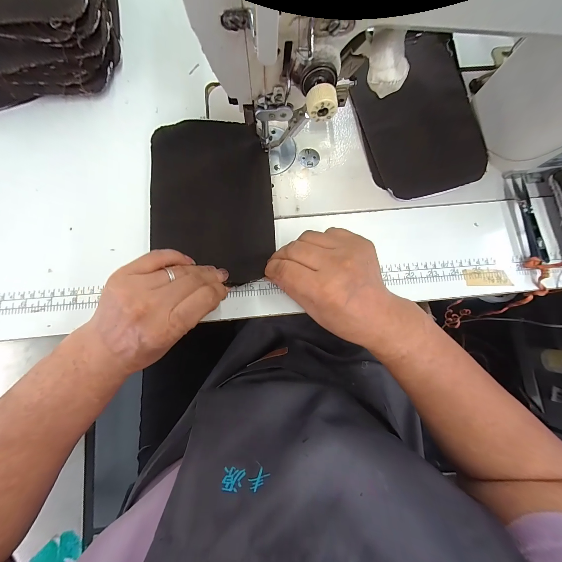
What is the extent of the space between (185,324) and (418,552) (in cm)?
21.0

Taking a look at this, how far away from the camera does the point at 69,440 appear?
20.4 centimetres

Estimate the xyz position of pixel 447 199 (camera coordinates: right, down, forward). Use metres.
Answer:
(0.192, -0.094, 0.282)

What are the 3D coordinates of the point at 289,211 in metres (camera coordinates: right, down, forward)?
(0.010, -0.079, 0.278)

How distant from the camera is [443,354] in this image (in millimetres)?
218

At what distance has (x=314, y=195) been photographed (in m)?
0.282

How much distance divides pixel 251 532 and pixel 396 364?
0.535ft

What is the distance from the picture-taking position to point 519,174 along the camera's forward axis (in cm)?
28.5

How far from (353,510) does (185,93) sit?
440mm

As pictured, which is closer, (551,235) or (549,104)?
(549,104)

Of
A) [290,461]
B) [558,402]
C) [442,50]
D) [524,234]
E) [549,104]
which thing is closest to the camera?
[290,461]

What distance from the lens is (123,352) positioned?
194 mm

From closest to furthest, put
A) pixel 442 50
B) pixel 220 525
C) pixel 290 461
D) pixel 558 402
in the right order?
pixel 220 525, pixel 290 461, pixel 442 50, pixel 558 402

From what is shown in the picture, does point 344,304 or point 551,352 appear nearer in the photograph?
point 344,304

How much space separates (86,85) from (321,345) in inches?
19.10

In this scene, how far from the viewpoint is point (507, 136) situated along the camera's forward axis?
268 millimetres

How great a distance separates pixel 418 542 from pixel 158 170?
1.261 ft

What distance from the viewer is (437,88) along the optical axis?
0.289m

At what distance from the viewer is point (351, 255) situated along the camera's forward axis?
0.195 metres

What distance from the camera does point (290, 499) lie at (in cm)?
17.5

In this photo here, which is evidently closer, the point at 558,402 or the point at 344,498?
the point at 344,498

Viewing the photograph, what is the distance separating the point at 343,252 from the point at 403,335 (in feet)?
0.295

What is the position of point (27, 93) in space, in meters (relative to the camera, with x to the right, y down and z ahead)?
(-0.291, -0.216, 0.281)
